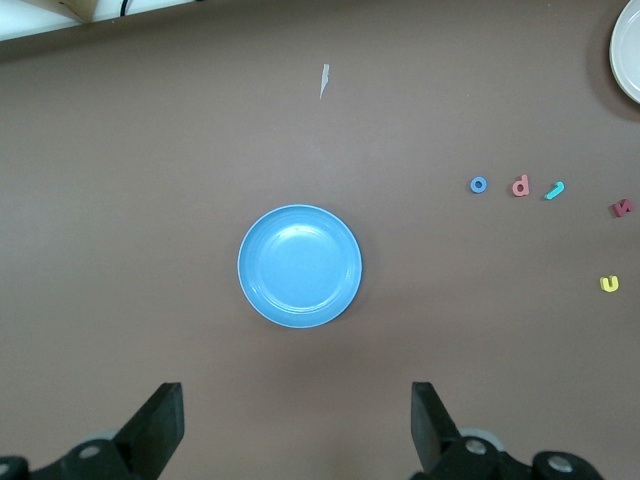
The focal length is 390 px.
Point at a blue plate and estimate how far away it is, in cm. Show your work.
Location: (300, 265)
Edges: (237, 267), (362, 267)
Span in pixels = 362 - 237 = 125 px
True span ≈ 19.8 cm
Depth = focal length * true span / span in pixels = 390 * 19.8 / 125 = 61.8 cm
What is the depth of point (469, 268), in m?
0.627
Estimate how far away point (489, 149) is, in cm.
61.1
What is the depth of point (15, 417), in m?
0.673
